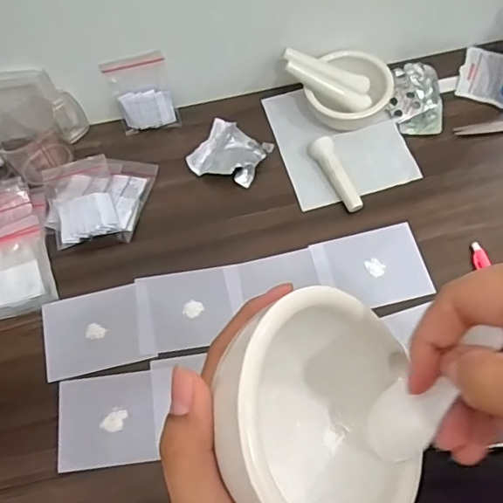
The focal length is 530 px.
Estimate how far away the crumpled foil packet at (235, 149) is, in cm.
61.6
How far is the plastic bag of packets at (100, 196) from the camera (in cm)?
59.1
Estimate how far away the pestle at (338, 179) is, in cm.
59.3
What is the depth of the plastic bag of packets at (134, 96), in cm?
62.1
